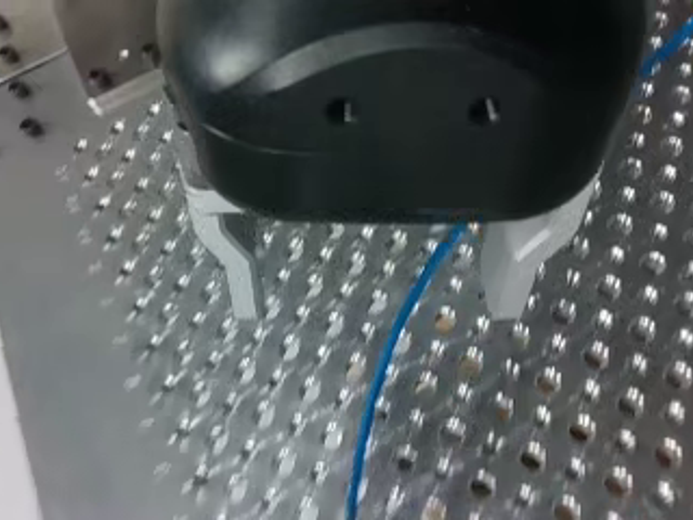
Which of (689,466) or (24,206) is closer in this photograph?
(689,466)

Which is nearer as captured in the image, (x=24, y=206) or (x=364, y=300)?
(x=364, y=300)

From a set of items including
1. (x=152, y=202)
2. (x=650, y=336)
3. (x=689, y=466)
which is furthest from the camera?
(x=152, y=202)

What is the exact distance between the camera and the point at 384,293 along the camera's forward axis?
0.271 meters

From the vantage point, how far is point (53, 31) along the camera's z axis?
37.4cm

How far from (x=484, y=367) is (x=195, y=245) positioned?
136 mm

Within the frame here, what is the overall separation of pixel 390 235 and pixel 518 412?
0.090 metres

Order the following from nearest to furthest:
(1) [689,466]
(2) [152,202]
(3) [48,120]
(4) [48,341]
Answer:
(1) [689,466] < (4) [48,341] < (2) [152,202] < (3) [48,120]

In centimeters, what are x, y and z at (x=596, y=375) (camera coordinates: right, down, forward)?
(9.1, 4.3, 24.4)

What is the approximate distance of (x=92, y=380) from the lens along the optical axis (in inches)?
10.64

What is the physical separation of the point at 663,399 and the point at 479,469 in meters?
0.070

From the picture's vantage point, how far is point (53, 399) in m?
0.268

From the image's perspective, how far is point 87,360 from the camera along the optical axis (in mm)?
275

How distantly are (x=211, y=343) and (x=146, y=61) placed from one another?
16.5cm

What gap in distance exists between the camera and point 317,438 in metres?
0.246

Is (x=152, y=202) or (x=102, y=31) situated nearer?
(x=152, y=202)

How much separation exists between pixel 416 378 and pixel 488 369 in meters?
0.027

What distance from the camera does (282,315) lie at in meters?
0.272

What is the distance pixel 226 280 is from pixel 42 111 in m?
0.153

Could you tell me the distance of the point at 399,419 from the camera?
0.245 metres

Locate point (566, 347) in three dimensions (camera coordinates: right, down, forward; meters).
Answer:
(0.083, 0.033, 0.250)

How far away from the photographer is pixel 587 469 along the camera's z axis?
0.229 m

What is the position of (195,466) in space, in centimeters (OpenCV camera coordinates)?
(-5.7, 7.9, 24.7)
